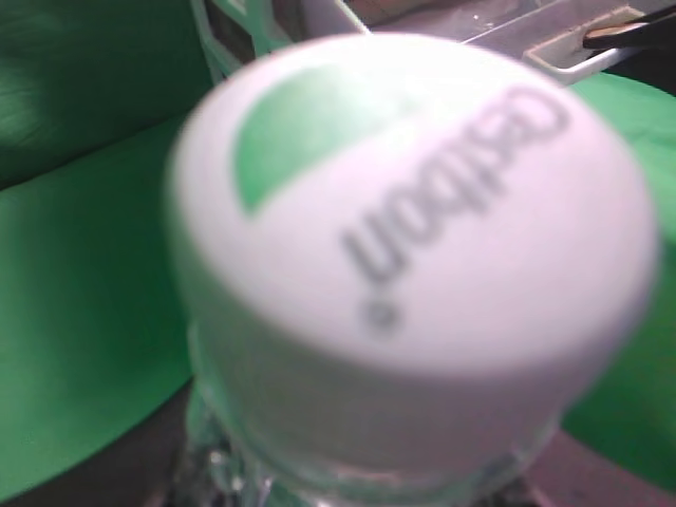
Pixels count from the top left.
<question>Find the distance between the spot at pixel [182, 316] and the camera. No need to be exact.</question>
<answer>Somewhere near 51 cm.</answer>
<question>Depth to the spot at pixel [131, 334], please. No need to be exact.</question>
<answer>Somewhere near 50 cm.</answer>
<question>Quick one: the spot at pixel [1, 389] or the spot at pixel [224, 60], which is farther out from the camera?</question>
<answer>That would be the spot at pixel [224, 60].</answer>
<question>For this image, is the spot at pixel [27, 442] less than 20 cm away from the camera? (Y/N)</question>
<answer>N.</answer>
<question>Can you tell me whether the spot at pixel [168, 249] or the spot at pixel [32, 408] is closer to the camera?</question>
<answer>Closer: the spot at pixel [32, 408]</answer>
